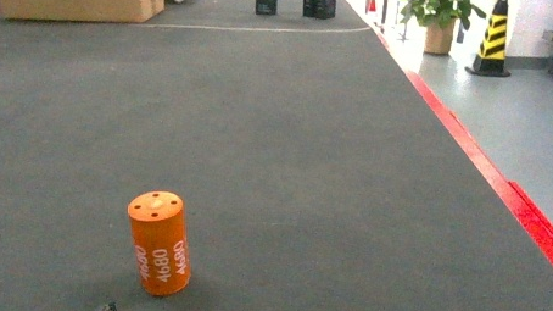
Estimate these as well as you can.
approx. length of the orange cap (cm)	8.9
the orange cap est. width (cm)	4.2
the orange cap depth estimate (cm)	39.2
